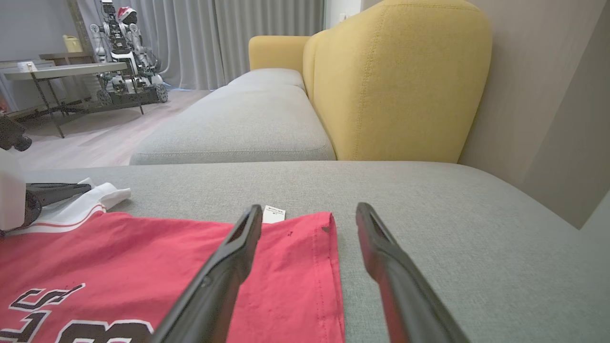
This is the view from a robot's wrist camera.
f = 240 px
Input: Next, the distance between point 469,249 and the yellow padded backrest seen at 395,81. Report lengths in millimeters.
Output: 381 millimeters
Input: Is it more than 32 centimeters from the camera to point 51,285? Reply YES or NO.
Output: NO
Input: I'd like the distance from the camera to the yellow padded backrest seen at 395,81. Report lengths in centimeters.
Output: 49.2 centimeters
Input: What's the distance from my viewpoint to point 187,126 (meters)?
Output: 0.678 meters
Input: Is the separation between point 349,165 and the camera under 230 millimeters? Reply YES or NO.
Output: NO
